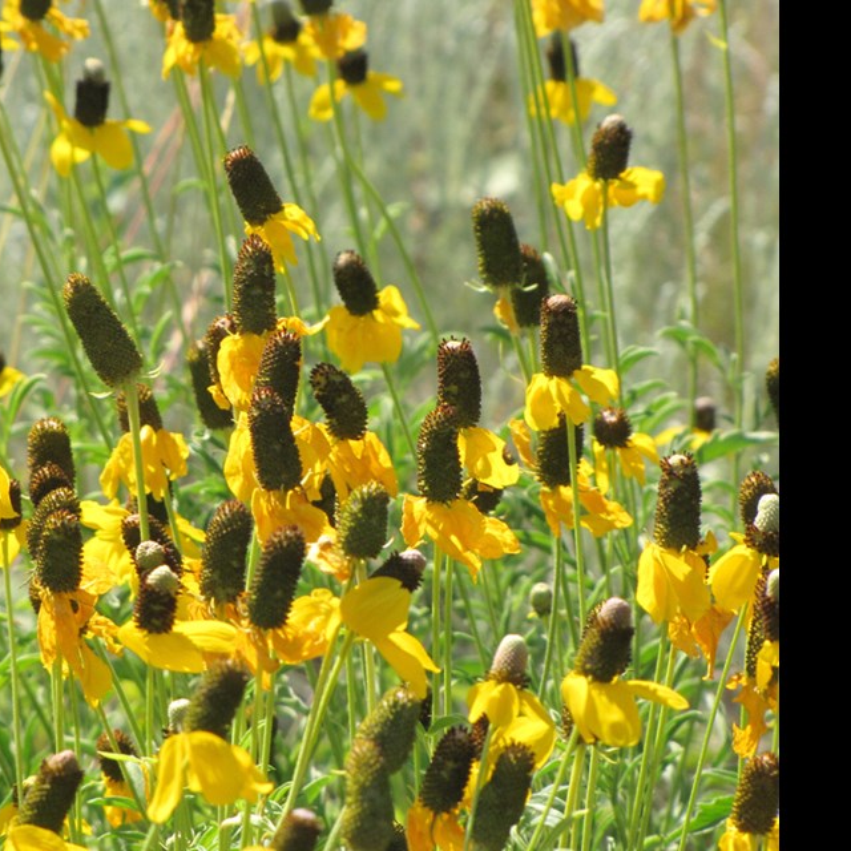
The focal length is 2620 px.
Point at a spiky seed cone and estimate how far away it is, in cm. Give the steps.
Pixel: (101, 333)
Opposite edges: (69, 275), (128, 382)
Span in pixels = √((128 − 69)² + (382 − 275)²) = 122 px
Physical span ≈ 3.1 cm
Distance = focal length × physical span / span in pixels = 2620 × 3.1 / 122 = 66.6 cm
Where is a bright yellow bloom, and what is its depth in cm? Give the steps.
Pixel: (388, 629)
Opposite edges: (359, 583), (428, 693)
Span in pixels = √((428 − 359)² + (693 − 583)²) = 130 px
Physical span ≈ 2.9 cm
Distance = focal length × physical span / span in pixels = 2620 × 2.9 / 130 = 58.4 cm
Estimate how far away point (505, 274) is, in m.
0.79
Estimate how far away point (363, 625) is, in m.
0.58
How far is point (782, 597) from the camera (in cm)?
63.3
